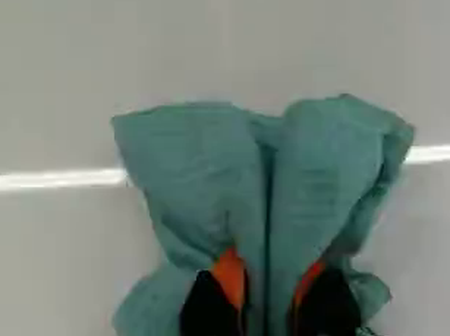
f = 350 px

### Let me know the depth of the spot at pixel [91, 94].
About 27.0cm

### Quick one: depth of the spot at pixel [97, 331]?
About 20.5cm

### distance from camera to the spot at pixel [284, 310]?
About 13.8cm

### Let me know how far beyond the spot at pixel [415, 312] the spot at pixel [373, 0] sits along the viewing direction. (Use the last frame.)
About 8.8cm

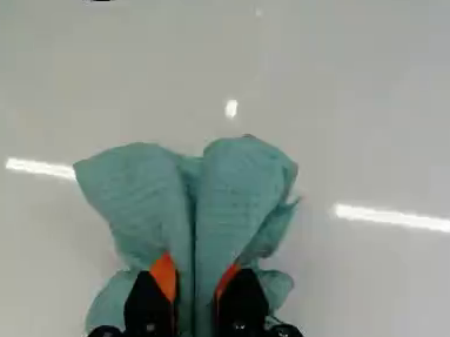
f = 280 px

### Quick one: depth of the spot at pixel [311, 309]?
About 21.7cm

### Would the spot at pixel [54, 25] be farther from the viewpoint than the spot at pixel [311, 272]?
Yes

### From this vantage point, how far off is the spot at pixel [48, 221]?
About 23.1cm

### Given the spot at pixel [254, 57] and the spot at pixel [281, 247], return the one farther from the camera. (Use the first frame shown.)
The spot at pixel [254, 57]

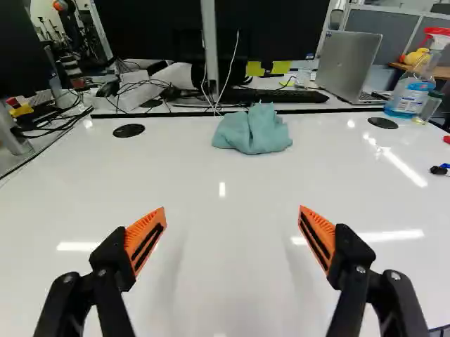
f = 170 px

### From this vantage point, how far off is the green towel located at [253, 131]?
About 45.5cm

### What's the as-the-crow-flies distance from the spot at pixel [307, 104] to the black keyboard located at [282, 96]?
About 10.4cm

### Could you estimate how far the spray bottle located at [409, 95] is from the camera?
About 54.3cm

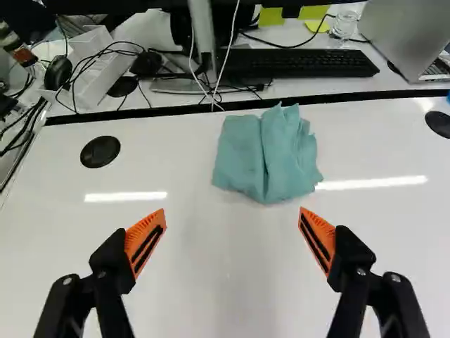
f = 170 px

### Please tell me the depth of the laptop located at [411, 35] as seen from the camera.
About 40.8cm

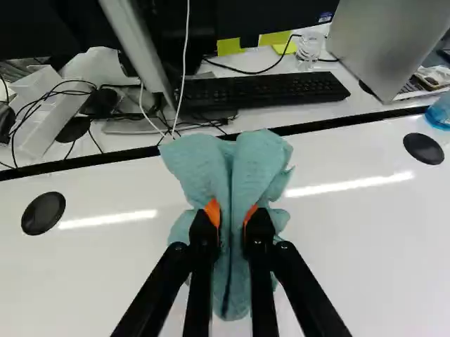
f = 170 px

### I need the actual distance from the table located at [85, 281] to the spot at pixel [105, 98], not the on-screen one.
About 42.3cm

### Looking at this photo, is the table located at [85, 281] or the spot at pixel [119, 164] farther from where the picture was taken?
The spot at pixel [119, 164]

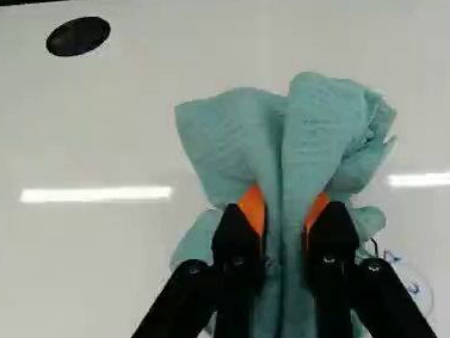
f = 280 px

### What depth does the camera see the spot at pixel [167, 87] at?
About 37.0cm

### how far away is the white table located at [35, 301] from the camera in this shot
About 27.4cm

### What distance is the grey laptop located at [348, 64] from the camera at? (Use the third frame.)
About 64.4cm

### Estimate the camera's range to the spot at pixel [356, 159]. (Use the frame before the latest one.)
About 36.0cm

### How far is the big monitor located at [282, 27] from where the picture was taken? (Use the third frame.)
About 57.1cm

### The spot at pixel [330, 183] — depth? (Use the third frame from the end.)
About 33.2cm

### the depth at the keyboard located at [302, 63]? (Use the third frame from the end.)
About 44.9cm

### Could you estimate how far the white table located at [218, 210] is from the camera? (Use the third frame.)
About 29.0cm

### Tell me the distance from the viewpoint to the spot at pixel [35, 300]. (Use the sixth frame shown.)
About 27.5cm

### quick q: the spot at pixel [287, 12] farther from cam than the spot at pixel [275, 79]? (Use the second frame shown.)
Yes

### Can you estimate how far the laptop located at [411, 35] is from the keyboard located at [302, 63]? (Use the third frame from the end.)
About 28.6cm

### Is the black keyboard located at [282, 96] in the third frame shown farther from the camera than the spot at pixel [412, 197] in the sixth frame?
Yes

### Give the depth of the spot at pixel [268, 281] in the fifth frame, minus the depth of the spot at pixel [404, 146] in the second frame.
-20.6cm

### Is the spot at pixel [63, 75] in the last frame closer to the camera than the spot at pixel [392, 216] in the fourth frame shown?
No

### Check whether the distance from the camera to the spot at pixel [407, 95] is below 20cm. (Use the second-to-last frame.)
No

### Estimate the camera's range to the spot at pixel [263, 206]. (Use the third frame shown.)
About 29.7cm

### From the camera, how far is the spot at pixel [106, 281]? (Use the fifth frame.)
About 26.4cm

